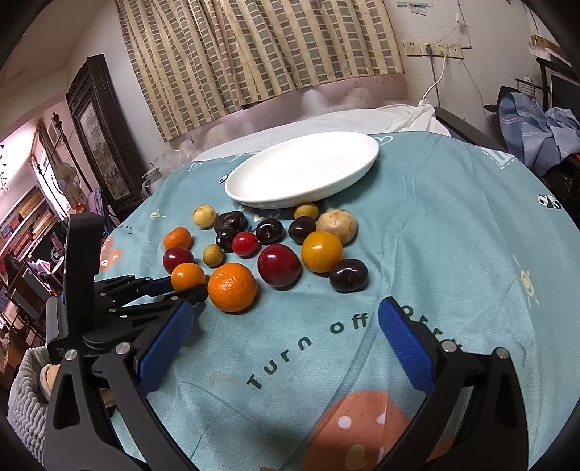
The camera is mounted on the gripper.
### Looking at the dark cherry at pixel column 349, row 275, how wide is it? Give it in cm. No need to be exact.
3 centimeters

